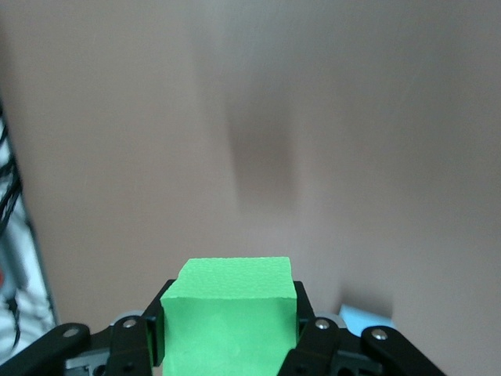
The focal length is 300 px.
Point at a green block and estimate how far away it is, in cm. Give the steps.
Location: (230, 307)
Edge pixels: (165, 318), (296, 316)
Size in pixels = sqrt((296 - 165)^2 + (318 - 316)^2) = 131 px
True size ≈ 5.3 cm
Depth = focal length * true size / size in pixels = 300 * 5.3 / 131 = 12.1 cm
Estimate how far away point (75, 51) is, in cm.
34.2
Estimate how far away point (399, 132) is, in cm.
31.3
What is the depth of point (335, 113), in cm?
31.8
